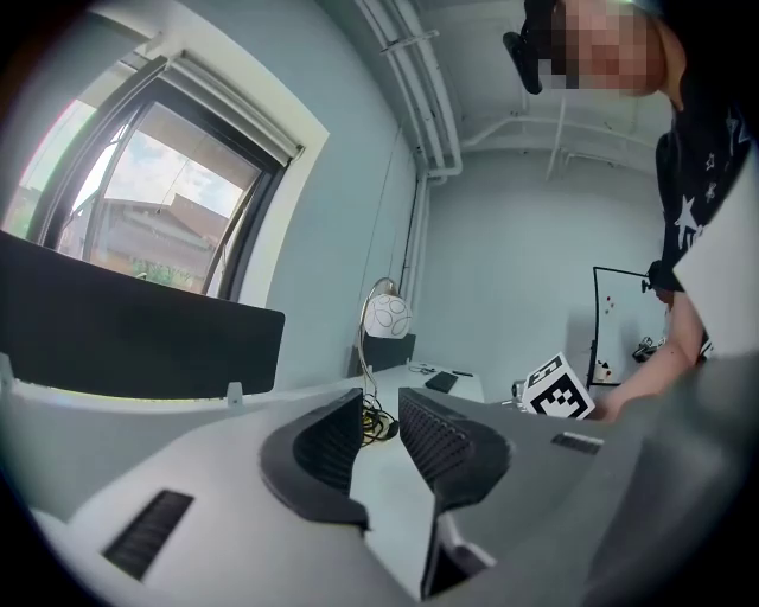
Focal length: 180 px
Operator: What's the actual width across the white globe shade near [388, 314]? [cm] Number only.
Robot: 11.4
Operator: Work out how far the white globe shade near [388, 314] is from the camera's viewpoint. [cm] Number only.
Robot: 43.3
